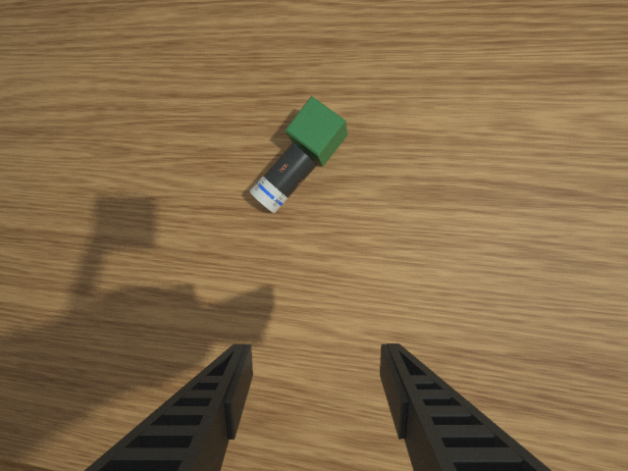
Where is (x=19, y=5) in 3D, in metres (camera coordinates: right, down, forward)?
(-0.291, -0.227, 0.310)

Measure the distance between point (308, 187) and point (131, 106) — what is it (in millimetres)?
181

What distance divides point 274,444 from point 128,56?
1.185ft

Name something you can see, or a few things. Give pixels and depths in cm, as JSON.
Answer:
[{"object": "battery", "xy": [283, 178], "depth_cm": 23.4}, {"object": "cube", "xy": [317, 130], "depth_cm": 22.5}]

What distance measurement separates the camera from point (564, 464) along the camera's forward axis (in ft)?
0.721

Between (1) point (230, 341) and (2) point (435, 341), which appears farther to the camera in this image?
(1) point (230, 341)

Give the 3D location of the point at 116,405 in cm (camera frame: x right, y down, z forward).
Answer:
(-17.2, 14.8, 27.4)

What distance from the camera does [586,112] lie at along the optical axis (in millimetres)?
228

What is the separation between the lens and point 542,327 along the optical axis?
226mm

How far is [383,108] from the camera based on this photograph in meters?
0.251

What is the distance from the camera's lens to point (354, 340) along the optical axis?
0.806 ft

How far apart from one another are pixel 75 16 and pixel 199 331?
31.9 cm

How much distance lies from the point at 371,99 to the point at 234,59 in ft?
0.409

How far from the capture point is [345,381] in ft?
0.805

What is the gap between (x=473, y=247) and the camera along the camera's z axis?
23.6cm

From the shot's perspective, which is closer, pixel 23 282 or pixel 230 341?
pixel 230 341

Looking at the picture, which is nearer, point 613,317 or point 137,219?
point 613,317

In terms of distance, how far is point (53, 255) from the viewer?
29.1cm
